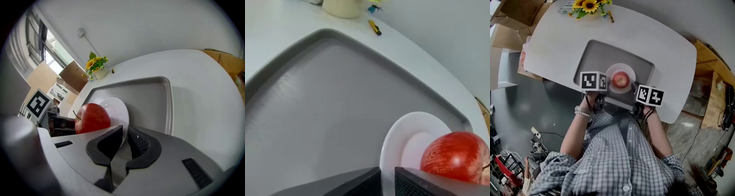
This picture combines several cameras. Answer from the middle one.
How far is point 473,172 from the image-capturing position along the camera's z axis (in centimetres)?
6.6

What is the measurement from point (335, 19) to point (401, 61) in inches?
8.37

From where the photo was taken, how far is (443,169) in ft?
0.27

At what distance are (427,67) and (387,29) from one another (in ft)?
0.66

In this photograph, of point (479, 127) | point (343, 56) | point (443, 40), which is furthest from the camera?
point (443, 40)

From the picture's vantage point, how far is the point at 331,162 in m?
0.09

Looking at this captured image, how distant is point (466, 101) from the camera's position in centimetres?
36.0

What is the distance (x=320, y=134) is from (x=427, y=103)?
0.618 feet

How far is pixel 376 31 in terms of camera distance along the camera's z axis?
0.32m

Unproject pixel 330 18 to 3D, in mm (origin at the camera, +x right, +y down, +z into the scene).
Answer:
(-103, -213, 274)

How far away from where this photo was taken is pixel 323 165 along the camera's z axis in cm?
9.0

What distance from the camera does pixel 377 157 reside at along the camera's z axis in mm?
111

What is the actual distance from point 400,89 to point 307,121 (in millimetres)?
148

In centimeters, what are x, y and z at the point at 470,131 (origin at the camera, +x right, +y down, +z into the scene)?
(24.6, 7.4, 19.3)

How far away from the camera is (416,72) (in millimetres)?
282

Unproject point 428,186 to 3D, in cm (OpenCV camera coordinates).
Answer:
(3.8, 5.7, 5.1)

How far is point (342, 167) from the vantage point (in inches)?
3.72

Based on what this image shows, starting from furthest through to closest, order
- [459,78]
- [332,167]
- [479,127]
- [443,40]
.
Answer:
[459,78]
[443,40]
[479,127]
[332,167]

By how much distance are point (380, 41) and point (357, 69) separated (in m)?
0.17

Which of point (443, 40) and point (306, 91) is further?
point (443, 40)

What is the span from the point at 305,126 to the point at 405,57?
301 mm

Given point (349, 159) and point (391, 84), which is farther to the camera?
point (391, 84)

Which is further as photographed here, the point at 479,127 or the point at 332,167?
the point at 479,127
